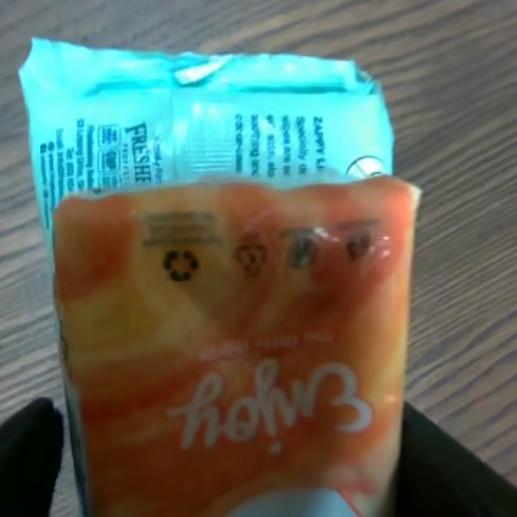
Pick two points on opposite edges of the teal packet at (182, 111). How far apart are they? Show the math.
Real size ≈ 6.9 cm
Edge pixels: (29, 143), (367, 74)
Size in pixels = √((367 − 29)² + (143 − 74)²) = 345 px
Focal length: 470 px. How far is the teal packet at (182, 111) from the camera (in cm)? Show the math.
Depth = focal length × real size / size in pixels = 470 × 6.9 / 345 = 9.4 cm
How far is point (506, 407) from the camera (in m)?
0.219
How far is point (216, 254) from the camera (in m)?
0.064
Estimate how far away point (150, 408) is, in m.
0.067
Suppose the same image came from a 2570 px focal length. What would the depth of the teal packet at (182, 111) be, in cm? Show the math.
Depth = focal length × real size / size in pixels = 2570 × 6.9 / 345 = 51.4 cm
